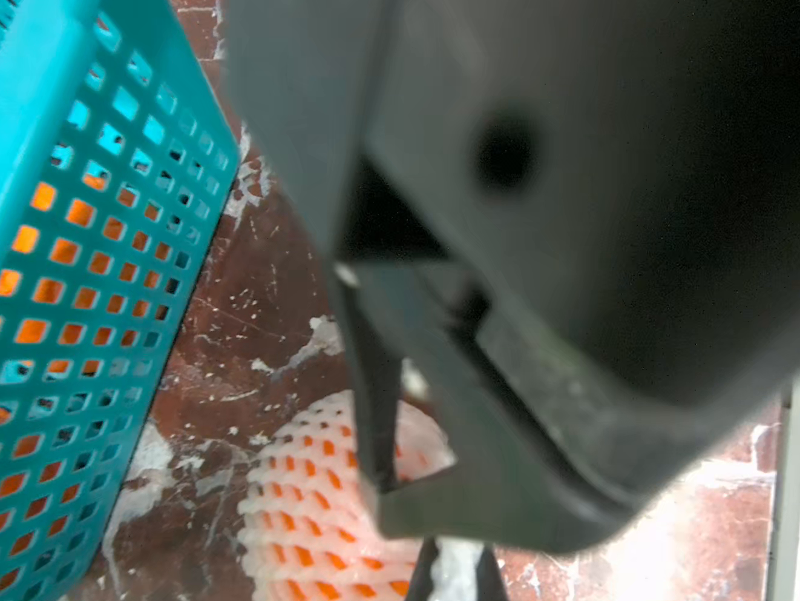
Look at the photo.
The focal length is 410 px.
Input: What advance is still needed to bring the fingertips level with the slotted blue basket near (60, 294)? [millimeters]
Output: Looks like 43 mm.
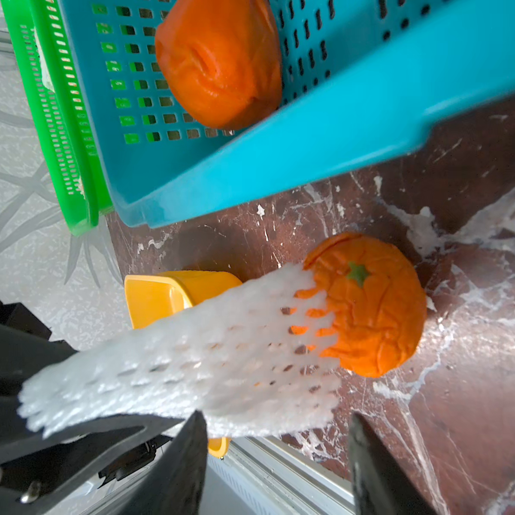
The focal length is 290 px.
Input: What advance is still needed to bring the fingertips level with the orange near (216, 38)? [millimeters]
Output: Looks like 114 mm.
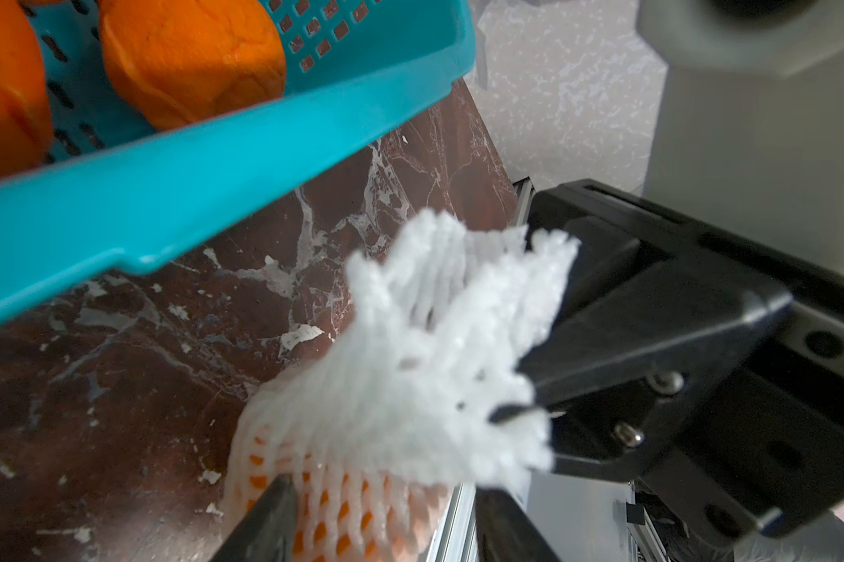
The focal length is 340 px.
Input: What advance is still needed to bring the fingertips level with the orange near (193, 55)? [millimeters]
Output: Looks like 71 mm.
